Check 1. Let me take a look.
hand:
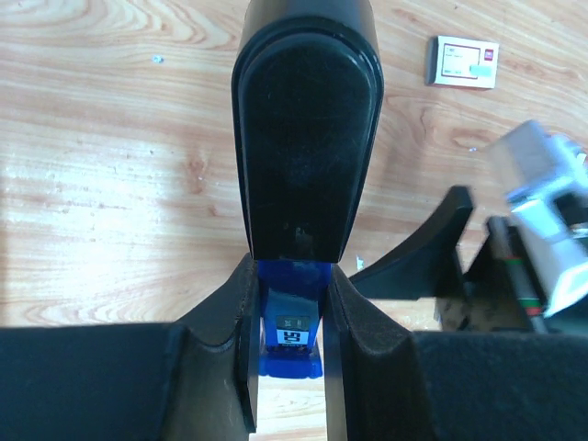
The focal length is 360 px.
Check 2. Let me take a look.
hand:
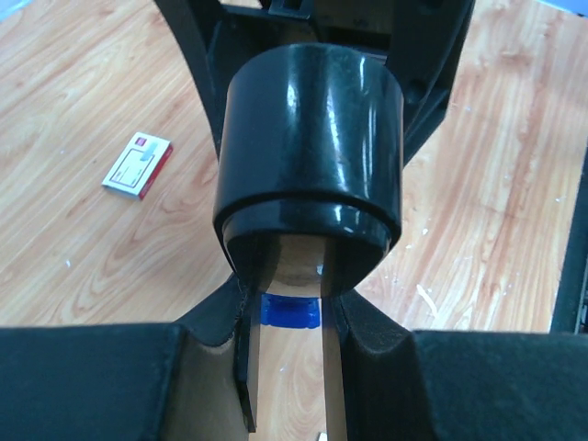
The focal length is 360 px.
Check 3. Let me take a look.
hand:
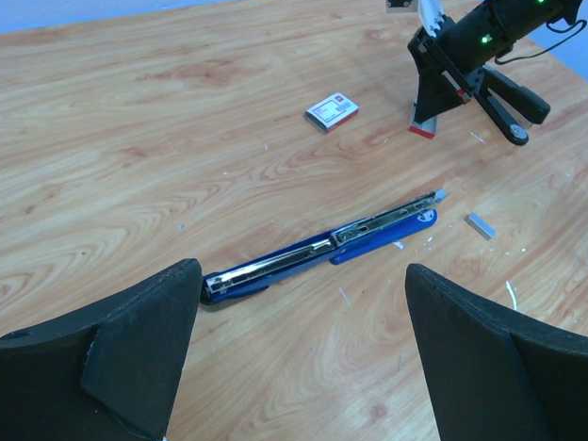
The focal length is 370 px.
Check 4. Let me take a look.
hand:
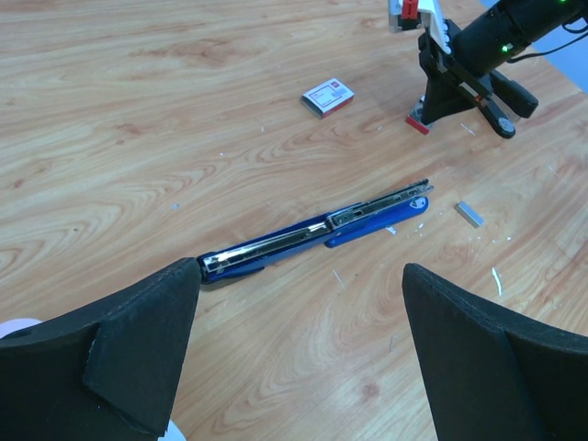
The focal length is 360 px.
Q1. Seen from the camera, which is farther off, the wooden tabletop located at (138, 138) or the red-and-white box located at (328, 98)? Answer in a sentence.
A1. I think the red-and-white box.

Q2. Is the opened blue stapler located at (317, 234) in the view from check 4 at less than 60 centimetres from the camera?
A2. yes

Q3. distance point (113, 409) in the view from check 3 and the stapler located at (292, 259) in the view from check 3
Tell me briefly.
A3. Estimated: 26.4 centimetres.

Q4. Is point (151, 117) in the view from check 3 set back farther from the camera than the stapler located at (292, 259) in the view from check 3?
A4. yes

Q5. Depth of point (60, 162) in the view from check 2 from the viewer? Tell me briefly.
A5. 36.0 centimetres or so.

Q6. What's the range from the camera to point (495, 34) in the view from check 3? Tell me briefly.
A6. 38.3 centimetres, roughly.

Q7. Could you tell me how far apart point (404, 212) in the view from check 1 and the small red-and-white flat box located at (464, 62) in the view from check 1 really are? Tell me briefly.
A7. Approximately 14.2 centimetres.

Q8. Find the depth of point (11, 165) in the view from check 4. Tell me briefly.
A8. Maybe 32.6 centimetres.

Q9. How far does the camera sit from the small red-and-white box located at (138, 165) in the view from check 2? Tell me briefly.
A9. Roughly 35.3 centimetres from the viewpoint.

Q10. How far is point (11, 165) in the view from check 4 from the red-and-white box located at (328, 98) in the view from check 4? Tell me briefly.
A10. Best guess: 35.5 centimetres.

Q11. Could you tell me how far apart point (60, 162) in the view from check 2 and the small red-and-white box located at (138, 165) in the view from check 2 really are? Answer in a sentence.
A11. I'd say 8.4 centimetres.

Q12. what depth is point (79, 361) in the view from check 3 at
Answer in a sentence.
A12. I'd estimate 7.4 centimetres.

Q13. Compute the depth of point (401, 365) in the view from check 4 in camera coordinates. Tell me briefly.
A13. Approximately 33.2 centimetres.

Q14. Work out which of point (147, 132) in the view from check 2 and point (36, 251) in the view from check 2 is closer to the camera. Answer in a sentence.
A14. Point (36, 251) in the view from check 2 sits closer.

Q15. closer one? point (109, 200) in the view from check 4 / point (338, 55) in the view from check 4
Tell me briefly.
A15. Should be point (109, 200) in the view from check 4.

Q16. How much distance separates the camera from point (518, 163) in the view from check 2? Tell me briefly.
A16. About 41.1 centimetres from the camera.

